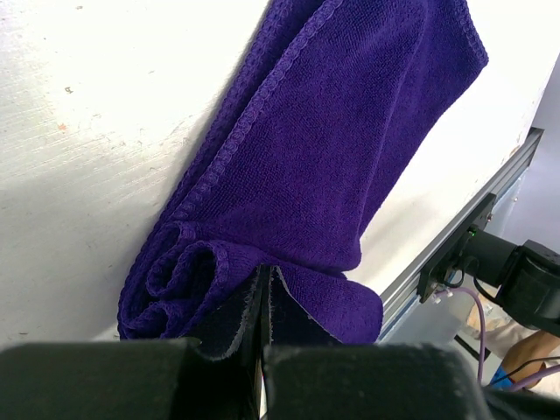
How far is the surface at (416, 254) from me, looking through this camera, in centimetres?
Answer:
Approx. 38.1 centimetres
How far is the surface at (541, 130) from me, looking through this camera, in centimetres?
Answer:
Approx. 58.8 centimetres
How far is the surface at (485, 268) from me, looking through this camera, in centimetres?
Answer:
Approx. 43.2 centimetres
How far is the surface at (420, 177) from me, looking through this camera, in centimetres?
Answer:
Approx. 29.2 centimetres
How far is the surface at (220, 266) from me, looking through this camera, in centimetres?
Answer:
Approx. 10.7 centimetres
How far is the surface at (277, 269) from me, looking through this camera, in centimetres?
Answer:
Approx. 13.8 centimetres
